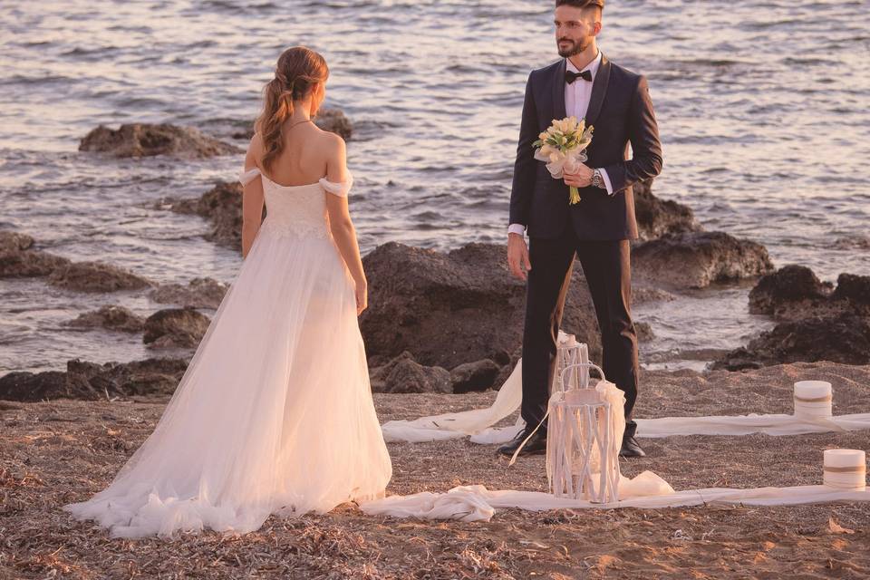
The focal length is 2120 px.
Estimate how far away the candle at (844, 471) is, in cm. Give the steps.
Endpoints: (822, 469), (866, 469)
True size ~ 19.0 cm
Apparent size = 866 - 822 = 44 px
Distance from the camera = focal length * true size / apparent size = 2120 * 19.0 / 44 = 915.5 cm
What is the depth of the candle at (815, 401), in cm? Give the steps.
Endpoints: (793, 399), (832, 399)
True size ~ 21.7 cm
Apparent size = 832 - 793 = 39 px
Distance from the camera = focal length * true size / apparent size = 2120 * 21.7 / 39 = 1179.6 cm
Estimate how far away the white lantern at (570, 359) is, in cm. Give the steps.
Endpoints: (562, 331), (555, 392)
True size ~ 30.9 cm
Apparent size = sqrt((562 - 555)**2 + (392 - 331)**2) = 61 px
Distance from the camera = focal length * true size / apparent size = 2120 * 30.9 / 61 = 1073.9 cm
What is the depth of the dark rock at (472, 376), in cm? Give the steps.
Endpoints: (450, 380), (500, 372)
True size ~ 36.8 cm
Apparent size = sqrt((500 - 450)**2 + (380 - 372)**2) = 51 px
Distance from the camera = focal length * true size / apparent size = 2120 * 36.8 / 51 = 1529.7 cm
